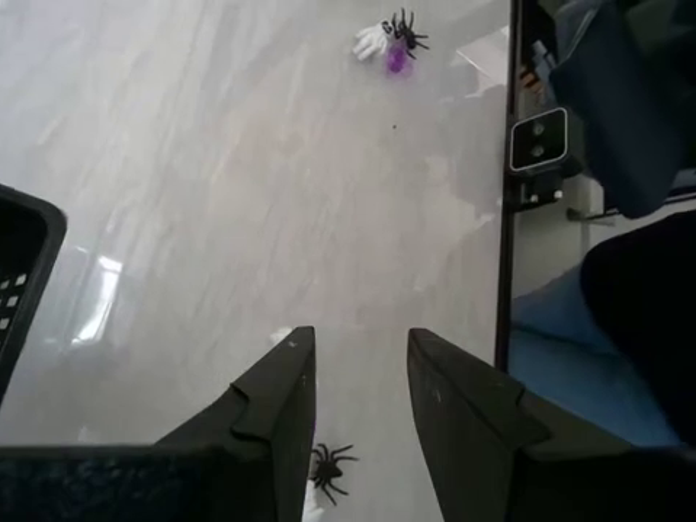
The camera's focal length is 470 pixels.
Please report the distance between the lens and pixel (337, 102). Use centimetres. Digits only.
28.3
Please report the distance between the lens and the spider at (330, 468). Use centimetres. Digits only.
24.1
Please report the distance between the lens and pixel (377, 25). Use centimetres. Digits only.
30.6
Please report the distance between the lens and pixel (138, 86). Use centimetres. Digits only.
21.0
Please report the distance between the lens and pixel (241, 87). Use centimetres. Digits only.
24.4
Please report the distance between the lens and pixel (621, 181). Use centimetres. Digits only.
127.2
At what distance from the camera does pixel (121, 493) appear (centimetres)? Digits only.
3.5
